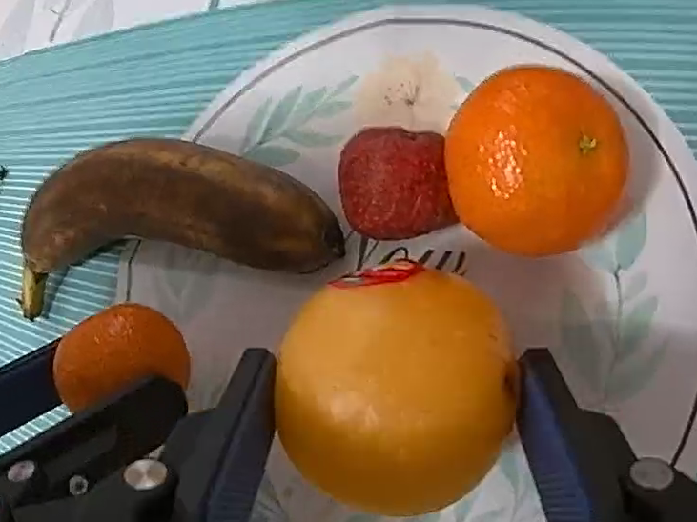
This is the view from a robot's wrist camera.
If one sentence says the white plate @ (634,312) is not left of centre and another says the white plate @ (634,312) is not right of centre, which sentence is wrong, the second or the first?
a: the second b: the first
a
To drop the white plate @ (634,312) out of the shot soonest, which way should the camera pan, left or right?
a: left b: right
a
